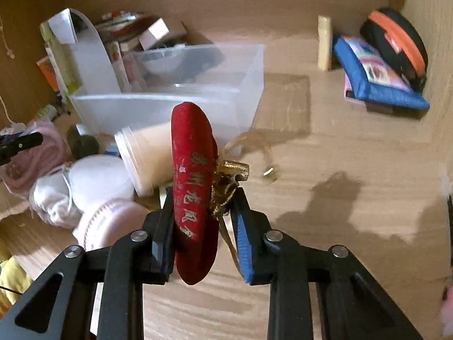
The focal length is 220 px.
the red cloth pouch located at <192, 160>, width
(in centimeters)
1.6 centimeters
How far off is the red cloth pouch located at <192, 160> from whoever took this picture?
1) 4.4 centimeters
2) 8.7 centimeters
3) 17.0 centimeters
2) 8.7 centimeters
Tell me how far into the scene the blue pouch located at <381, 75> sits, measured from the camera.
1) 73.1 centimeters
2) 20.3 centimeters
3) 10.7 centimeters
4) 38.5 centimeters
2) 20.3 centimeters
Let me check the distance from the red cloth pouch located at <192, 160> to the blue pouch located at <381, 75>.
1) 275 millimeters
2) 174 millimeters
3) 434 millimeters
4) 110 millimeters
1) 275 millimeters
